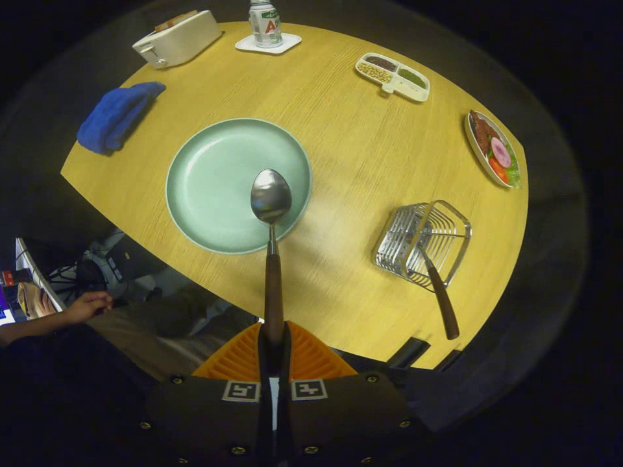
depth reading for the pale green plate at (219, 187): 27.3 cm
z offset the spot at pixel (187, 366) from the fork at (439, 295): 4.7 cm
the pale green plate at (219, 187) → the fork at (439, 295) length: 31.3 cm
